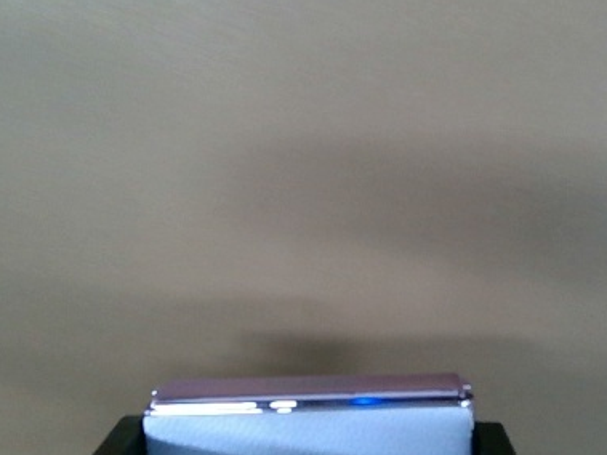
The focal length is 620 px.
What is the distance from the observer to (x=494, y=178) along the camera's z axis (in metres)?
0.190

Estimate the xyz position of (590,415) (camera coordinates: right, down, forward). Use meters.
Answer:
(0.098, 0.065, 0.205)

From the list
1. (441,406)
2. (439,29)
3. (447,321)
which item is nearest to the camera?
(441,406)

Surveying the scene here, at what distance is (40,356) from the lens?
21.8 centimetres

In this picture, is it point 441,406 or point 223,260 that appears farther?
point 223,260

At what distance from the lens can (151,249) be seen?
206 mm

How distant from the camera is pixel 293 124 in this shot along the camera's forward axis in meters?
0.192

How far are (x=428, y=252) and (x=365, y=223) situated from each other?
22 mm

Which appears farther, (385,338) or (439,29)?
(385,338)

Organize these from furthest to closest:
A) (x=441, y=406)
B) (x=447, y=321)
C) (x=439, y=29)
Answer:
(x=447, y=321), (x=439, y=29), (x=441, y=406)

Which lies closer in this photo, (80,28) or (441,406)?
(441,406)

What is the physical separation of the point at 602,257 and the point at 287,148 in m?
0.107

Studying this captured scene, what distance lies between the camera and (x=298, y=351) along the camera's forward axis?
209 millimetres

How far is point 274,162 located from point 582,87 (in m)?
0.097

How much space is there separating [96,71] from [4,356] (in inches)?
4.02

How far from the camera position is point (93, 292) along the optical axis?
21.1 cm

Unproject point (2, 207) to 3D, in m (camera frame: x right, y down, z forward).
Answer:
(-0.096, -0.007, 0.207)

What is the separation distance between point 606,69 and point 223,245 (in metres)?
0.131

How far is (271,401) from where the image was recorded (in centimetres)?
13.9

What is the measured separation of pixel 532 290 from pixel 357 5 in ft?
0.346

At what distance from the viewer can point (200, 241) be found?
0.667 ft

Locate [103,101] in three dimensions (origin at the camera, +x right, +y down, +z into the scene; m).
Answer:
(-0.061, -0.039, 0.196)

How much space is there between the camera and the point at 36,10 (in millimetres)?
191
